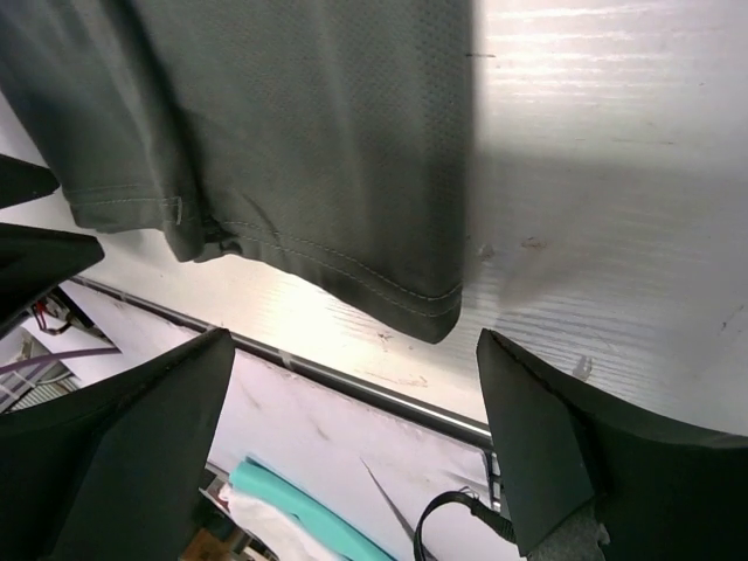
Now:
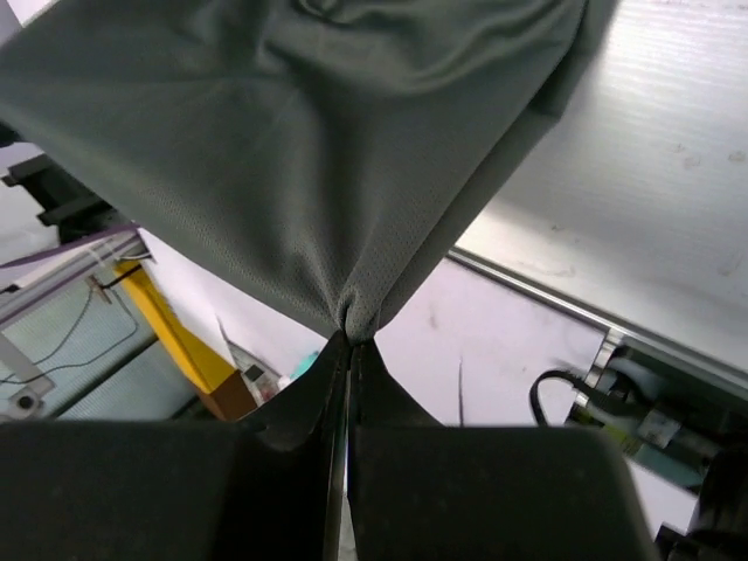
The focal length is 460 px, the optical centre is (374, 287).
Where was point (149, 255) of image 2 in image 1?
[69, 374]
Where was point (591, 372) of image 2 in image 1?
[492, 485]
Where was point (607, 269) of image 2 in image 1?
[456, 378]
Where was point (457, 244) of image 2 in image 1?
[303, 357]
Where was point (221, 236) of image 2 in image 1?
out of view
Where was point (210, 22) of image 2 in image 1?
out of view
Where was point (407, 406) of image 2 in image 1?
on the gripper
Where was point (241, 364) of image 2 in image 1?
hidden
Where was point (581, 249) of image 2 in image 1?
[420, 358]
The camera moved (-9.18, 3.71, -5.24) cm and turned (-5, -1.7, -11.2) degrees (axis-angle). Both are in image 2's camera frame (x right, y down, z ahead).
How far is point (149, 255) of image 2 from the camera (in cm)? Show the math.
Match in image 1: (69, 374)
Lens distortion: small
Corrected for the turn = (69, 374) rotated by (5, 1.7, 11.2) degrees = (83, 274)
Shift in x = 83 − 149 = -66 px
Pixels from centre = 83 − 374 = -291 px
Depth = (focal length × move right − pixels from centre × move ahead) / shift = (460 × (-9.18) − (-291) × (-5.24)) / (-66) = (-4222.8 − 1524.84) / (-66) = -5747.64 / (-66) = 87.1 cm
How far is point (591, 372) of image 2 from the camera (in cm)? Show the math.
Match in image 1: (492, 485)
Lens distortion: small
Corrected for the turn = (492, 485) rotated by (5, 1.7, 11.2) degrees = (466, 460)
Shift in x = 466 − 591 = -125 px
Pixels from centre = 466 − 374 = 92 px
Depth = (focal length × move right − pixels from centre × move ahead) / shift = (460 × (-9.18) − 92 × (-5.24)) / (-125) = (-4222.8 − (-482.08)) / (-125) = -3740.72 / (-125) = 29.9 cm
